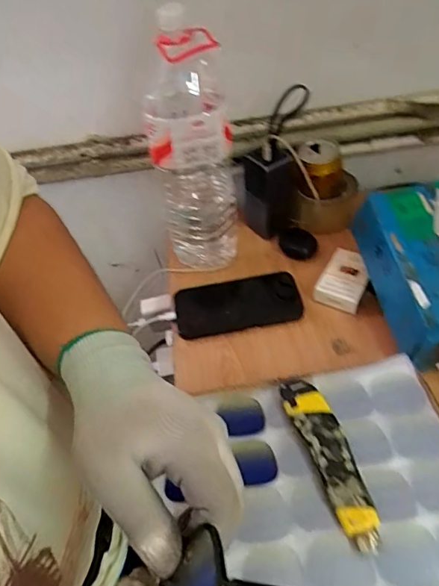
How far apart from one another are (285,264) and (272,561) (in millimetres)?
389

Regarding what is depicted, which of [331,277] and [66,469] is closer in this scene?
[66,469]

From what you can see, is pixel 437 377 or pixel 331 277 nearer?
pixel 437 377

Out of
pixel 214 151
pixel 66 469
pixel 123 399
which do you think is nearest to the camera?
pixel 123 399

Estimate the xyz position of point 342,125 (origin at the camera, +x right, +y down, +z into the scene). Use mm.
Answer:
(182, -248, 688)

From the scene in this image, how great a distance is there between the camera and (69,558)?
31.8cm

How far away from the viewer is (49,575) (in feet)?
0.985

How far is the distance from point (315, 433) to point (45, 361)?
9.83 inches

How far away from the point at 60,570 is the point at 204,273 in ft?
1.444

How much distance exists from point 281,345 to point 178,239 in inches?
8.07

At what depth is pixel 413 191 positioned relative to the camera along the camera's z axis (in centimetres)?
55.9

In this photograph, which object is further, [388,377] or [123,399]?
[388,377]

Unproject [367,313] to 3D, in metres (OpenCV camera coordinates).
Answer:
(0.193, 0.027, 0.612)

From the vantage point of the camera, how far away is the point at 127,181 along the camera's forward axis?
2.461ft

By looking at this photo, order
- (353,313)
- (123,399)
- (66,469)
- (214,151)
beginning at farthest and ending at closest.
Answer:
1. (353,313)
2. (214,151)
3. (66,469)
4. (123,399)

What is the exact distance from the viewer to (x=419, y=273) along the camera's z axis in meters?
0.507

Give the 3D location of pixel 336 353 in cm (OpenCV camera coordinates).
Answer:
(14.3, 7.4, 57.5)

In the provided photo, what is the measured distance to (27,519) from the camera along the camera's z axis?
0.288 meters

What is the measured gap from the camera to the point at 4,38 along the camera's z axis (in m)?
0.615

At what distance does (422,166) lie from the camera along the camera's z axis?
76.7 cm

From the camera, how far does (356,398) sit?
0.478 m

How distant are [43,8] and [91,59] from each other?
0.087 metres

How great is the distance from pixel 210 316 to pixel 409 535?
1.448 ft
